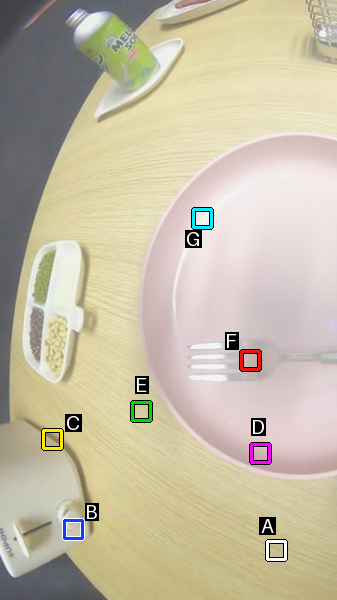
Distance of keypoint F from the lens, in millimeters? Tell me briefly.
The camera depth at keypoint F is 164 millimetres.
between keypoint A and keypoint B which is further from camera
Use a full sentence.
In terms of distance to the camera, between keypoint A and keypoint B the larger belongs to keypoint B.
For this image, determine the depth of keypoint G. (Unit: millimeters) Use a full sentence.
From where the picture was taken, keypoint G is about 206 millimetres away.
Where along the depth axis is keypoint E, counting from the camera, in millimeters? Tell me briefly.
Measured from the camera, keypoint E is 233 millimetres away.
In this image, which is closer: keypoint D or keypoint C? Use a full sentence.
Between keypoint D and keypoint C, the one closer to the camera is keypoint D.
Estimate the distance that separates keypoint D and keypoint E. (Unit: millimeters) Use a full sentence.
The estimated distance from keypoint E to keypoint D is 128 millimetres.
